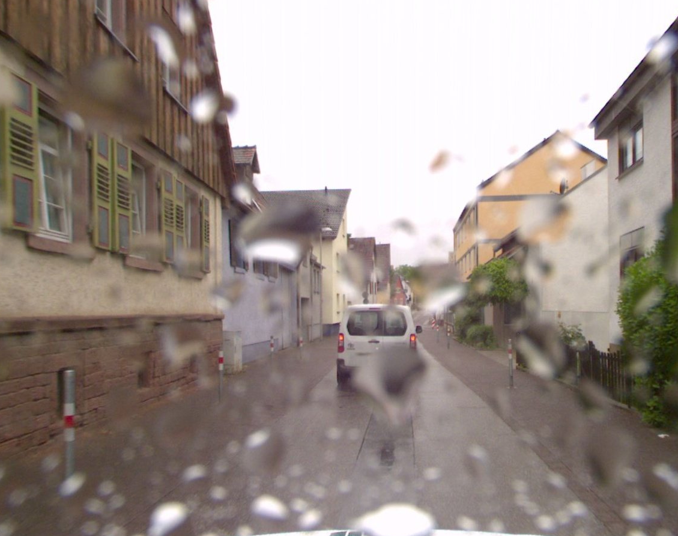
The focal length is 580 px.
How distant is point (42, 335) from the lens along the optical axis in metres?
6.16

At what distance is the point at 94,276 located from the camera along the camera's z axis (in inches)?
291

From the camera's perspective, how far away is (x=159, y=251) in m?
9.62

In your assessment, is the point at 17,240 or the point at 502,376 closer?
the point at 17,240

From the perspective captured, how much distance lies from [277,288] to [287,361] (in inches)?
202

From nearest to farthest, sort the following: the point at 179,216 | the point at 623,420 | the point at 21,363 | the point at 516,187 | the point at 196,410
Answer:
the point at 21,363
the point at 623,420
the point at 196,410
the point at 179,216
the point at 516,187

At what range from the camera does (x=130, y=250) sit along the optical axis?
8.34 meters

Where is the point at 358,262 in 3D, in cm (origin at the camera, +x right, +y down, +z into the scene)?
(230, -43, 6427)

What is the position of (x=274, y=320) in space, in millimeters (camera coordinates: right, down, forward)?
(-2362, 1982, 21906)

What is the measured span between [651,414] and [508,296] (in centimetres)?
1736

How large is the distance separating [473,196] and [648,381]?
1351 inches

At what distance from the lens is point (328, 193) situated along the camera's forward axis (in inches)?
1789

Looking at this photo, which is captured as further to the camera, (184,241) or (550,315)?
(550,315)

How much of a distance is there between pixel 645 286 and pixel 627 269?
38.7 inches

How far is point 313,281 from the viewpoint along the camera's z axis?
32.1 m

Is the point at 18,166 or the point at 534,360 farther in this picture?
the point at 534,360

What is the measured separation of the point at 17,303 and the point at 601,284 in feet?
69.8

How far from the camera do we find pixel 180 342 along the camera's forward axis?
10.3m

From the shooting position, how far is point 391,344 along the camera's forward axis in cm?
1195

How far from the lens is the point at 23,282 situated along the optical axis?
5929 millimetres

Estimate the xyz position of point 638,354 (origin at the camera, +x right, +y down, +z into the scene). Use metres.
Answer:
(3.85, 1.09, 7.19)

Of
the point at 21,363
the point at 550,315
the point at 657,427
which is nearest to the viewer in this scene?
the point at 21,363

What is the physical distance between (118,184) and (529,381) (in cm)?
878
